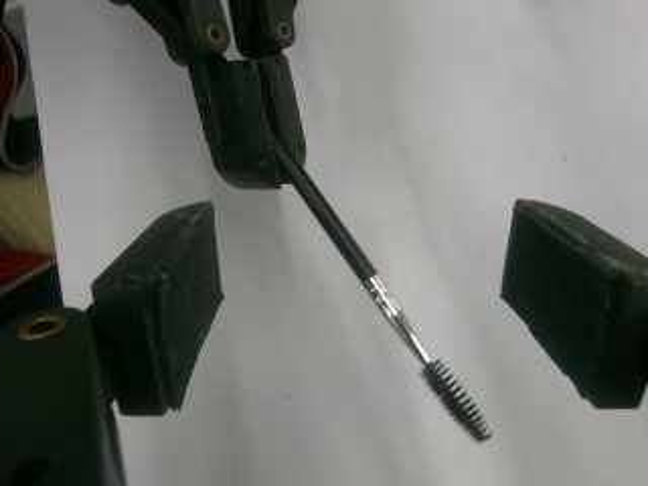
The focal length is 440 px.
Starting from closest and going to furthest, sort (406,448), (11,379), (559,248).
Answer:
(11,379), (559,248), (406,448)

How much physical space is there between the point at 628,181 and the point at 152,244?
21.8 centimetres

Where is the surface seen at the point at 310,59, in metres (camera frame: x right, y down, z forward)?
(-0.007, -0.099, 0.236)

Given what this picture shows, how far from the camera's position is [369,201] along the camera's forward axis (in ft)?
0.714

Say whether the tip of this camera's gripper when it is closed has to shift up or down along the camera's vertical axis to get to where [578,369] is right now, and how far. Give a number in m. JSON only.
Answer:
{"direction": "down", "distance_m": 0.017}

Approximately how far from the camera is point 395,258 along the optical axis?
0.691 ft

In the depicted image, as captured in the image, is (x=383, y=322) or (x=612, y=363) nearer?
(x=612, y=363)

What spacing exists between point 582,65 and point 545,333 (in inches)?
7.48

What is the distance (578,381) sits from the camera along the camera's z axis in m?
0.080

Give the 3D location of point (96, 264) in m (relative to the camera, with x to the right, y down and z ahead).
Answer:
(-0.116, 0.011, 0.226)

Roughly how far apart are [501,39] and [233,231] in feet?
0.560

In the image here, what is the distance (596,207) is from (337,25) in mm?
162

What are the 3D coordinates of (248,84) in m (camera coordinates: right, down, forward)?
(-0.022, -0.047, 0.129)

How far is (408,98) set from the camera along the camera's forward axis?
226 millimetres

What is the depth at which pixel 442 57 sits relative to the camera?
0.229 m

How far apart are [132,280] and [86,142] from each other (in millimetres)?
205

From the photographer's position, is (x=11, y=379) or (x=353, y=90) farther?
(x=353, y=90)

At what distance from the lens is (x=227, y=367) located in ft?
0.684

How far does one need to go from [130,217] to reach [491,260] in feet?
0.596

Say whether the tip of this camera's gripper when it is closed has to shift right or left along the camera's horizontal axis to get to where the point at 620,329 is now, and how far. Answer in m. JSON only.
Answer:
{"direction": "right", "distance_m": 0.038}

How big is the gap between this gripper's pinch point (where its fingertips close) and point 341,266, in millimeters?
101

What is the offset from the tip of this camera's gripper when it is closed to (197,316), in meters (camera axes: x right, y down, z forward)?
(-0.037, 0.009, -0.022)

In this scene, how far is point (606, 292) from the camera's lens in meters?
0.072

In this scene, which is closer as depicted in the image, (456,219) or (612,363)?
(612,363)

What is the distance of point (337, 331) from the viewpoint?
0.678ft

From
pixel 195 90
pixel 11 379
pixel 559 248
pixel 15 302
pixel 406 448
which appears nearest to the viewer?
pixel 11 379

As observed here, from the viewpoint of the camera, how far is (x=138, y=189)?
0.232m
